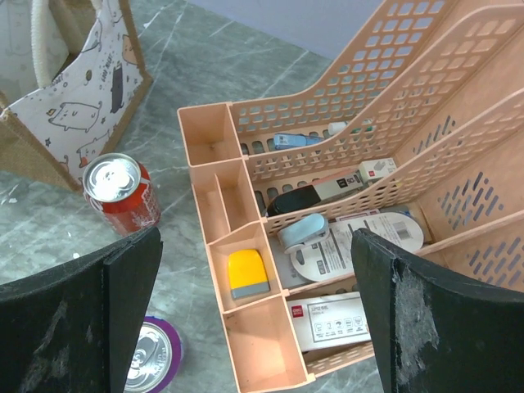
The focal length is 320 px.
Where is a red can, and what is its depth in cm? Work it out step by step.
Location: (119, 190)
Opposite edges: (90, 204), (149, 181)
Span in the image = √((149 − 90)² + (204 − 181)²) = 63 px
Actual span ≈ 6.0 cm
Depth = focal length × actual span / span in the image = 320 × 6.0 / 63 = 30.5 cm
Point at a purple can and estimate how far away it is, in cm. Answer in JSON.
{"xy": [159, 351], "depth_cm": 26.3}
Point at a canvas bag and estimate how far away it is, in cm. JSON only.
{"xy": [71, 120], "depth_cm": 35.3}
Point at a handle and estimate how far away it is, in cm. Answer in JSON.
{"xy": [41, 70], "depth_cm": 29.2}
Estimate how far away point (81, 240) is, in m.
0.397
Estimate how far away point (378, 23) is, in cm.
35.0
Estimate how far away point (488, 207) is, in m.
0.369
